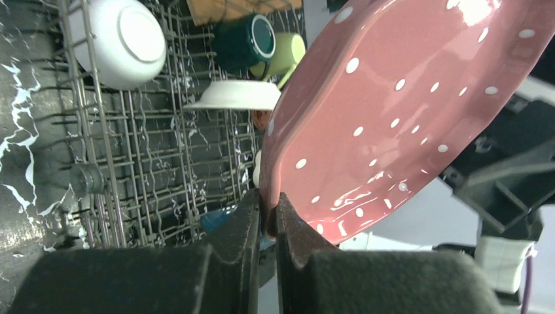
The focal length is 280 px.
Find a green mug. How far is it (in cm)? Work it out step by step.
Position in the image: (243, 42)
Edges: (237, 20), (249, 66)
Size in pixels = sqrt((249 - 237)^2 + (66 - 20)^2) = 48 px
Real size ≈ 7.6 cm
Depth = focal length * real size / size in pixels = 280 * 7.6 / 48 = 44.3 cm
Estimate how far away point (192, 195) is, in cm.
46.7
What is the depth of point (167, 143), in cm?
42.8
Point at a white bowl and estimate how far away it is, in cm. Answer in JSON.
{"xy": [129, 40], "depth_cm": 30.8}
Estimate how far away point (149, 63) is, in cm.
33.2
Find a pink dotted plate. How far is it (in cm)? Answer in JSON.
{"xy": [415, 67], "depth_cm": 15.9}
